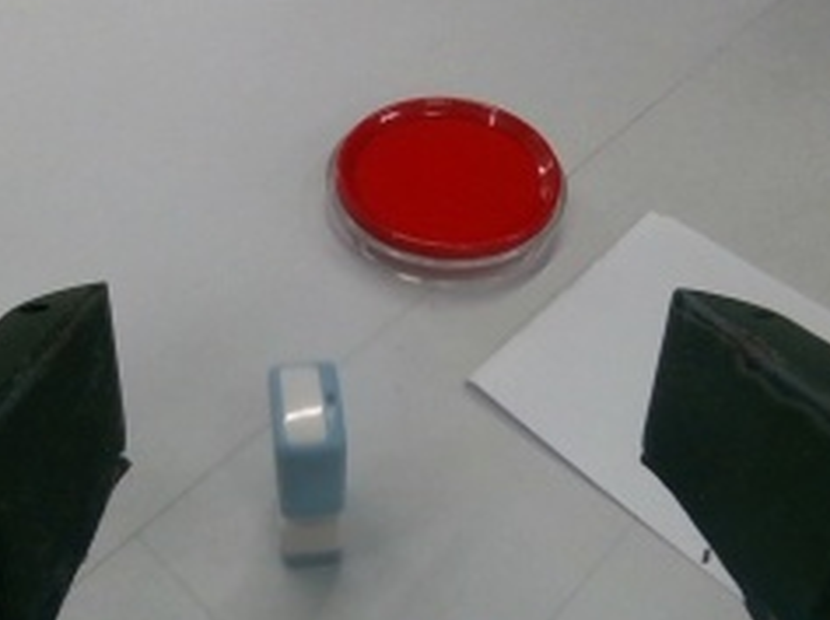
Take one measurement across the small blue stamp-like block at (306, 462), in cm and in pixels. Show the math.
Actual size ≈ 1.4 cm
Edges: (274, 464), (344, 460)
Apparent size = sqrt((344 - 274)^2 + (464 - 460)^2) = 70 px
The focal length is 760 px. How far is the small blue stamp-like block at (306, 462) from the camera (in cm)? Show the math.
Depth = focal length * actual size / apparent size = 760 * 1.4 / 70 = 15.2 cm
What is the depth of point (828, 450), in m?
0.08
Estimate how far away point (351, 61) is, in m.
0.31
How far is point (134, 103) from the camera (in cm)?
29.3
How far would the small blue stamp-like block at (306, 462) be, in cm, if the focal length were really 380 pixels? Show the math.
Depth = focal length * actual size / apparent size = 380 * 1.4 / 70 = 7.6 cm
